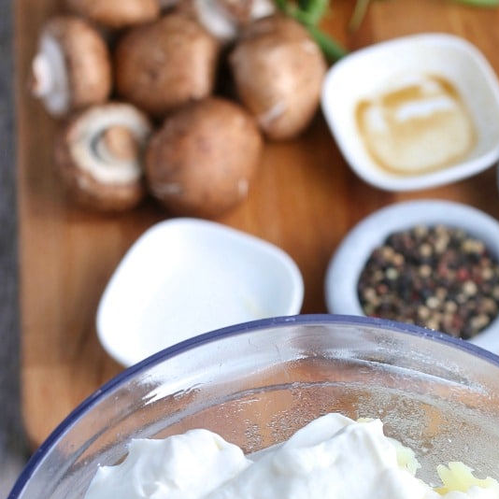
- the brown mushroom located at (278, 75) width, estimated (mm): 51
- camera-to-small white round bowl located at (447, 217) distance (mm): 705
